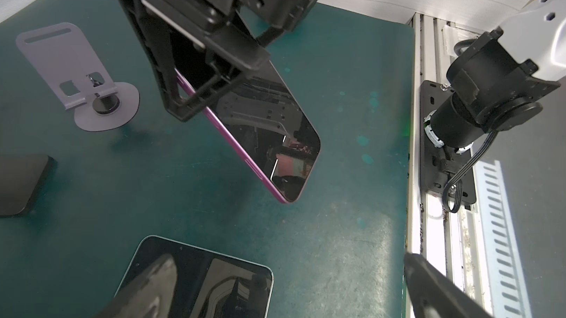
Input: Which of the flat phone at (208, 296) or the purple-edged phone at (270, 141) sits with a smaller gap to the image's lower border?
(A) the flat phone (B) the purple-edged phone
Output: A
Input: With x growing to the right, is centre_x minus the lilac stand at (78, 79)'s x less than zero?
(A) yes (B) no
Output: B
